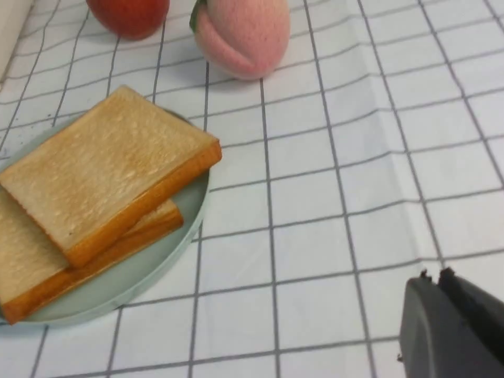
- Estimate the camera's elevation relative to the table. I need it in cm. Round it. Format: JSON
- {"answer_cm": 24}
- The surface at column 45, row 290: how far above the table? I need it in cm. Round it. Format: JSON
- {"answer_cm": 3}
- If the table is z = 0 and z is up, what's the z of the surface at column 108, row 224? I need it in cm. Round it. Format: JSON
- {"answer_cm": 4}
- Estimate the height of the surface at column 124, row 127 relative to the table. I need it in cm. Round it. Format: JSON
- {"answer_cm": 4}
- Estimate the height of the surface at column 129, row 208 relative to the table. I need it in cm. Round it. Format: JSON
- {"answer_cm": 4}
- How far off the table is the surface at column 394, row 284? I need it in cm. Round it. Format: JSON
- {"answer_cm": 0}
